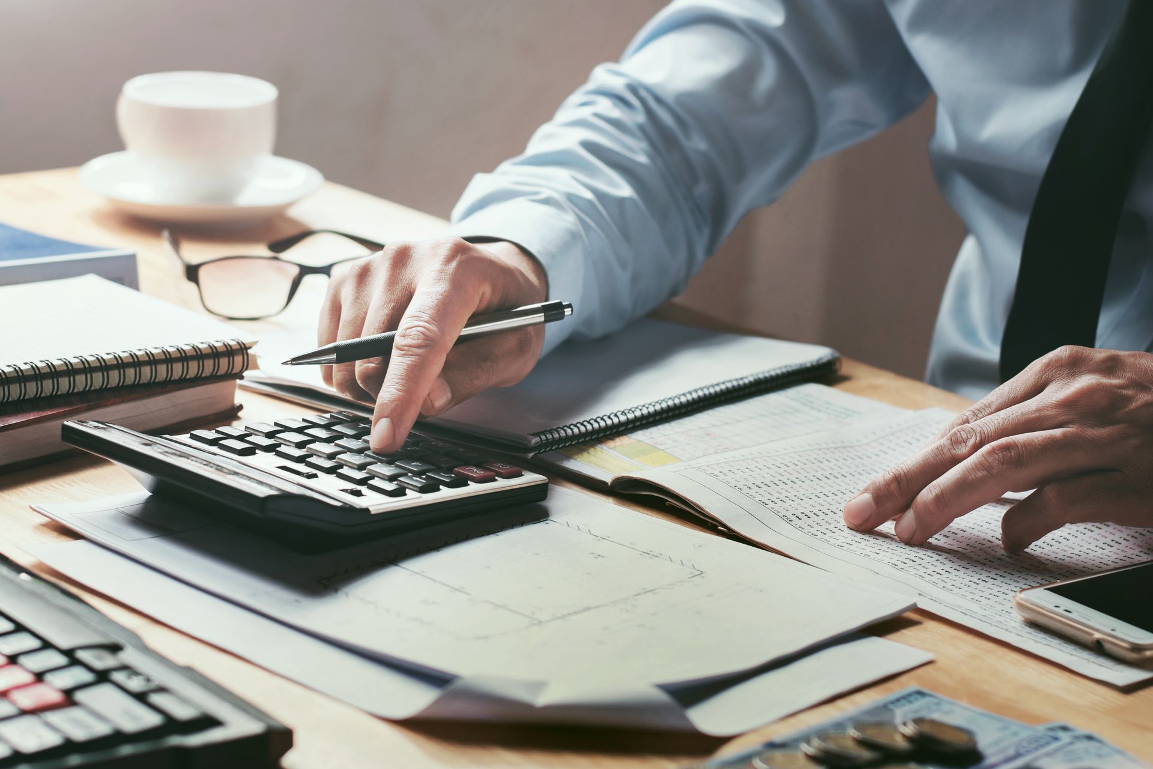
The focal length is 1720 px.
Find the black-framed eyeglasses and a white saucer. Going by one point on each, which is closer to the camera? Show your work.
Black-framed eyeglasses: pixel (255, 276), depth ≈ 94.2 cm
White saucer: pixel (232, 212), depth ≈ 104.6 cm
Compare the depths: 94.2 < 104.6
Closer: black-framed eyeglasses
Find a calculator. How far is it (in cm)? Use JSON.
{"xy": [314, 477], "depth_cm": 66.0}
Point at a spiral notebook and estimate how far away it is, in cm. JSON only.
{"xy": [591, 384], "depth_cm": 82.2}
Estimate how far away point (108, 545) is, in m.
0.638
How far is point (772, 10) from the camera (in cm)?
100.7
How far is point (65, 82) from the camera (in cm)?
145.2
